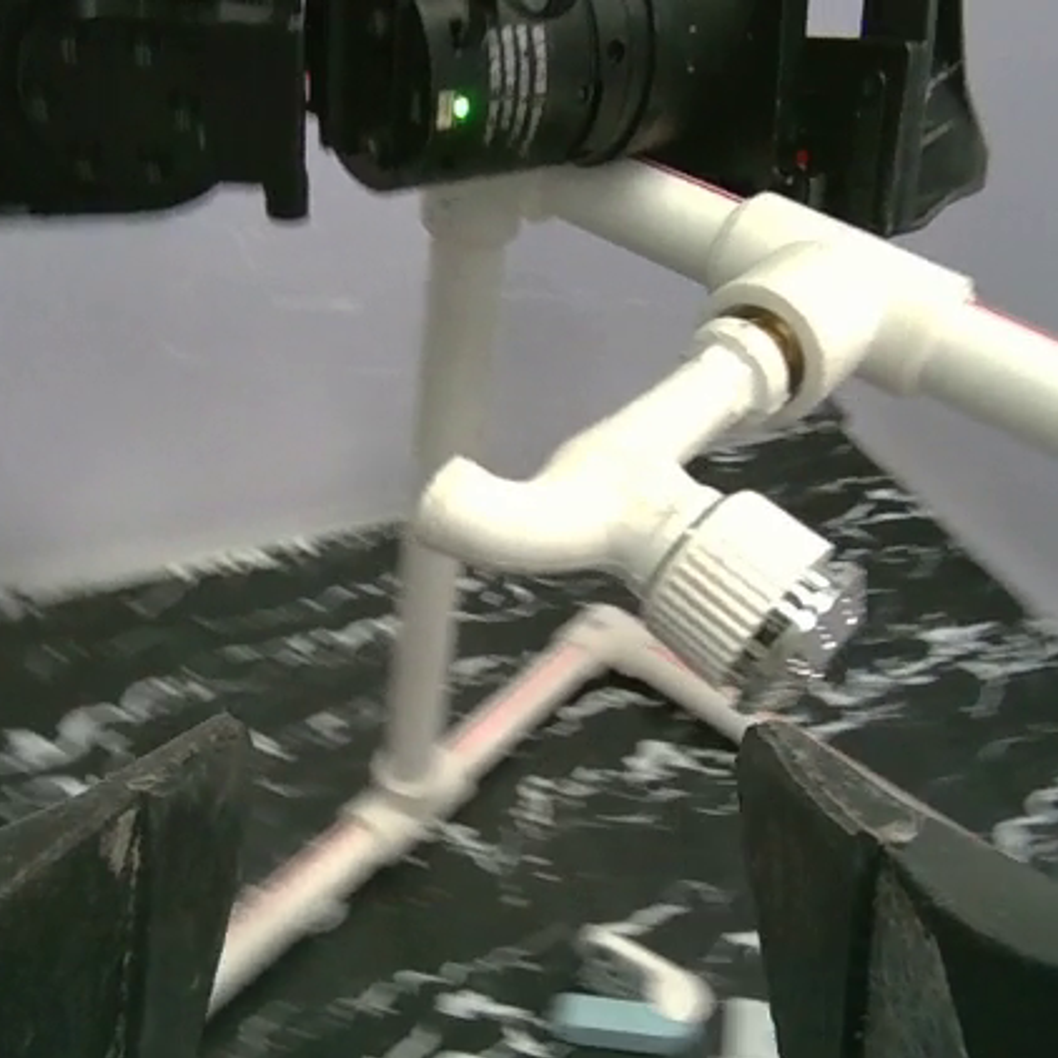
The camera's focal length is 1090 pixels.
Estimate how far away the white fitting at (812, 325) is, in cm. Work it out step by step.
True span ~ 3.6 cm
Edges: (774, 253), (844, 383)
Apparent span = sqrt((844 - 774)**2 + (383 - 253)**2) = 148 px
Depth = focal length * true span / apparent span = 1090 * 3.6 / 148 = 26.5 cm
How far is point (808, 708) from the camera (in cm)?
70.2
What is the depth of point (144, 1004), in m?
0.110
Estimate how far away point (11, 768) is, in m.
0.591
